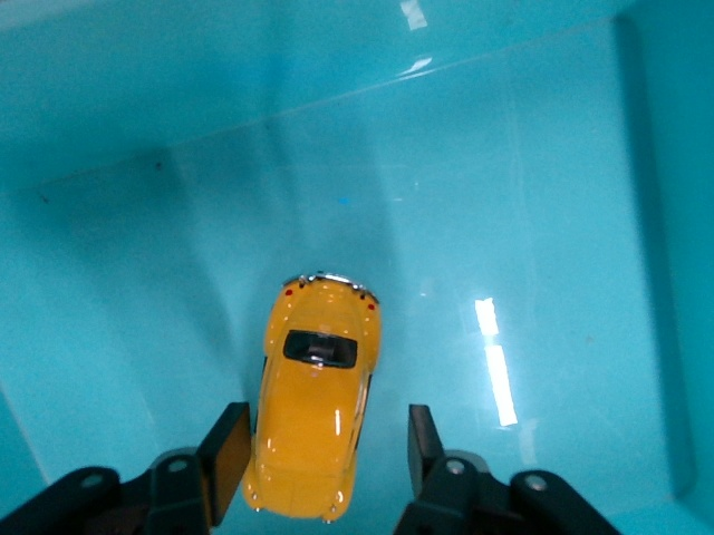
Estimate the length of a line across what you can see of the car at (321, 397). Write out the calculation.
Actual size: about 3.8 cm
Edges: (262, 388), (365, 404)
Size in the image = sqrt((365 - 262)^2 + (404 - 388)^2) = 104 px
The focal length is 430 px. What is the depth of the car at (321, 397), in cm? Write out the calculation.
Depth = focal length * actual size / size in the image = 430 * 3.8 / 104 = 15.7 cm
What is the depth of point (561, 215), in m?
0.177
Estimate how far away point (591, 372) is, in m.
0.191
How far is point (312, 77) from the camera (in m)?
0.158
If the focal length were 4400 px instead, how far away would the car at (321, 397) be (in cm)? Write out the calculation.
Depth = focal length * actual size / size in the image = 4400 * 3.8 / 104 = 160.8 cm
